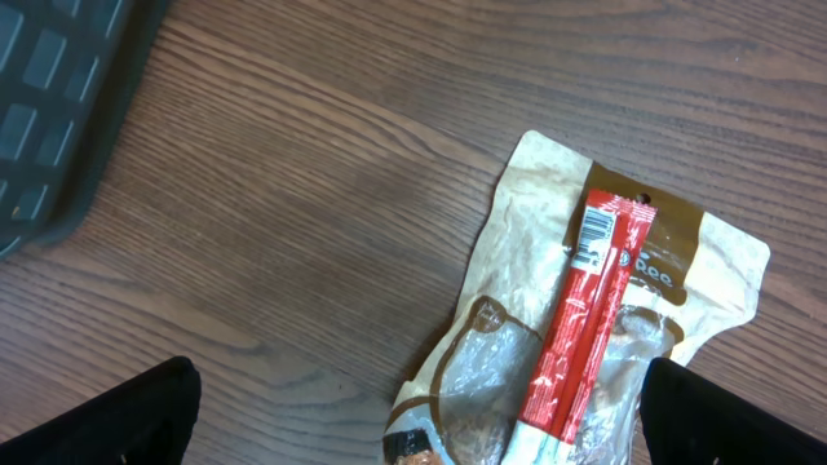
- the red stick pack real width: 27 mm
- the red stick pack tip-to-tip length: 125 mm
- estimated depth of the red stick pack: 214 mm
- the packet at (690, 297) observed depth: 221 mm
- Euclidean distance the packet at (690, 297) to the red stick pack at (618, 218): 59 mm
